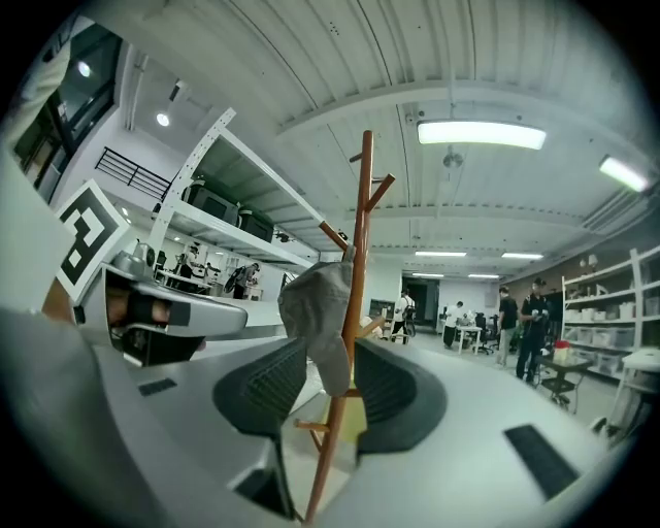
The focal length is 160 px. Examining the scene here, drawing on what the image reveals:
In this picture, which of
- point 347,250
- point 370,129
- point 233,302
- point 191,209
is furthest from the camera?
point 370,129

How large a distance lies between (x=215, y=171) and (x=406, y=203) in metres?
2.54

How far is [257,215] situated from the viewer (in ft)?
2.92

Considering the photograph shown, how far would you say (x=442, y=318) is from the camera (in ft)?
13.84

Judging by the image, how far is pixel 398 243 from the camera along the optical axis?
3896 mm

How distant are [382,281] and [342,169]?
12.395 ft

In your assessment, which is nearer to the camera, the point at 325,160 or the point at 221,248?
the point at 221,248

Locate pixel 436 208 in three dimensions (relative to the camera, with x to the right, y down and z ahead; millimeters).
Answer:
(1720, -855, 2137)

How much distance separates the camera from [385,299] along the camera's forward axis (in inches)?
183.67

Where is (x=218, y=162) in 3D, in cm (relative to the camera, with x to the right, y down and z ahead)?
(-65.4, -58.4, 70.0)

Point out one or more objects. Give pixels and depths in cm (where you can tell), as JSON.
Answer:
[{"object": "cap", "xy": [319, 308]}, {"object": "rack pole", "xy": [357, 258], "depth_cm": 29.6}]

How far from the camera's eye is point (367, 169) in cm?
34.6

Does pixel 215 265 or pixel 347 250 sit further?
pixel 215 265

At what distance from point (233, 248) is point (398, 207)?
8.169 ft

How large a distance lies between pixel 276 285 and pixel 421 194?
3.78 meters

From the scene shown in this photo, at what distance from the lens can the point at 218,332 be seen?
10.6 cm

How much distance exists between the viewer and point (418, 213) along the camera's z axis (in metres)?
2.27

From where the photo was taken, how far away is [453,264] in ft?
13.79
